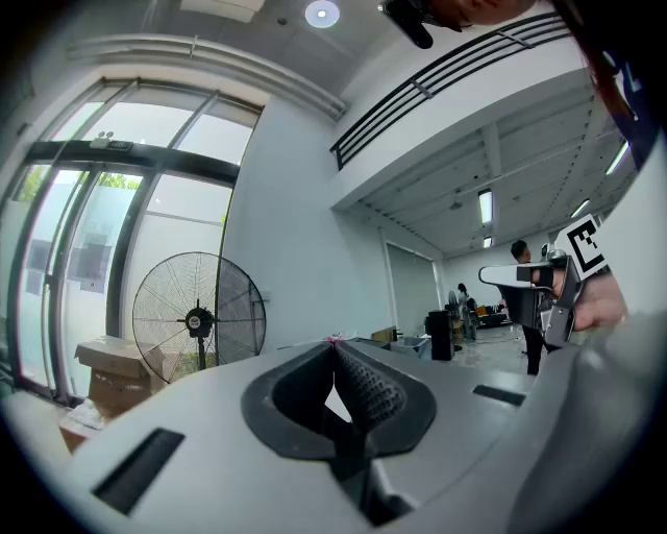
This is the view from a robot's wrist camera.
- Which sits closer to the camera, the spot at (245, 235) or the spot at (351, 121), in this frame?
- The spot at (245, 235).
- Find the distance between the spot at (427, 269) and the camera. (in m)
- ~4.73 m.
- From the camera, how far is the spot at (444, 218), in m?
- ~3.14 m.
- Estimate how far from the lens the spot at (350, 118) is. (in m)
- ~2.61 m.
